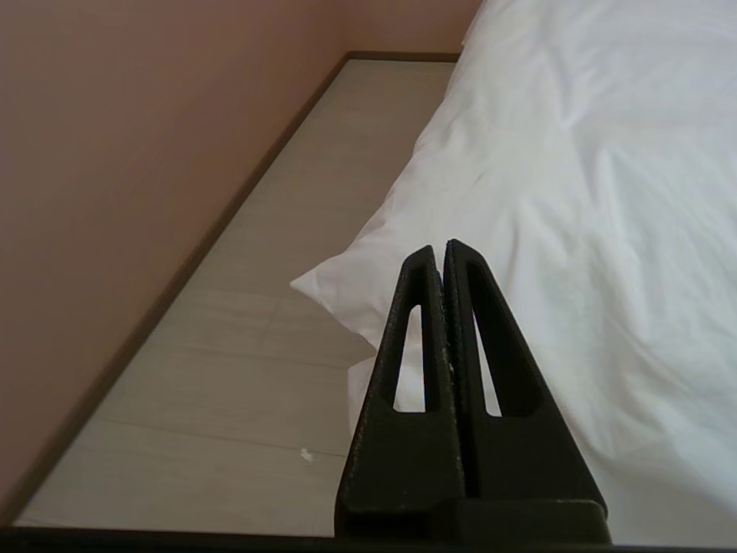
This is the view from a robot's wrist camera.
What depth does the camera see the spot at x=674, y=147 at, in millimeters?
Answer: I'd estimate 456 millimeters.
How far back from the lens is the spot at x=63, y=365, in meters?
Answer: Roughly 0.977 meters.
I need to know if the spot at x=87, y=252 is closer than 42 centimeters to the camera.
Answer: No.
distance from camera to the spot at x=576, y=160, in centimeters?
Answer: Around 46.9 centimeters.
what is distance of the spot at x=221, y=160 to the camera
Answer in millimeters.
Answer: Around 1460 millimeters.
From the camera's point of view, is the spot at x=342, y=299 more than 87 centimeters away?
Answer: No.
